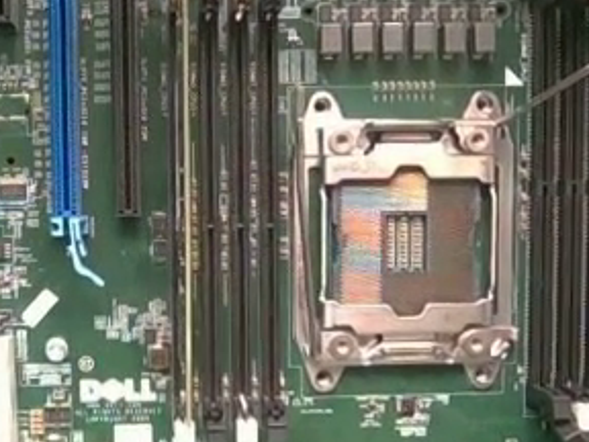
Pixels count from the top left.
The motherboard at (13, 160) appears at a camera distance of 27 centimeters.
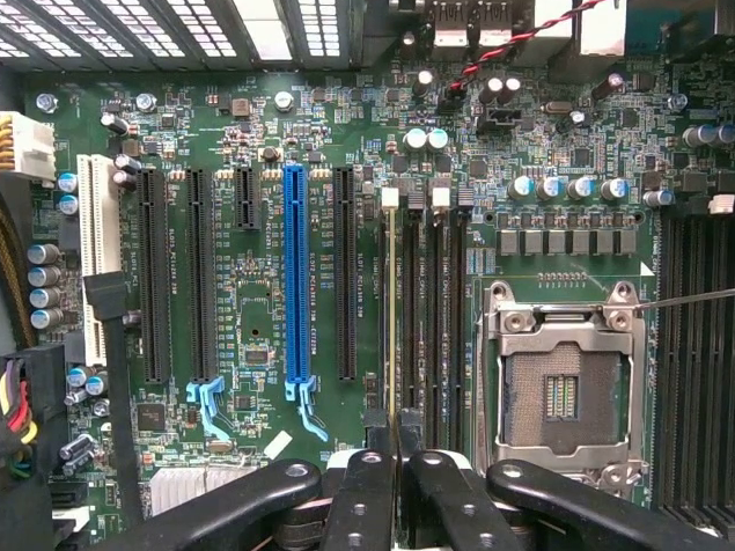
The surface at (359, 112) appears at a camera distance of 20 centimeters.
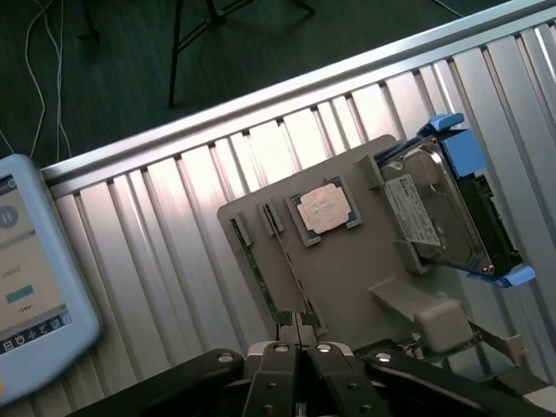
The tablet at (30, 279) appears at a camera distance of 34 centimeters.
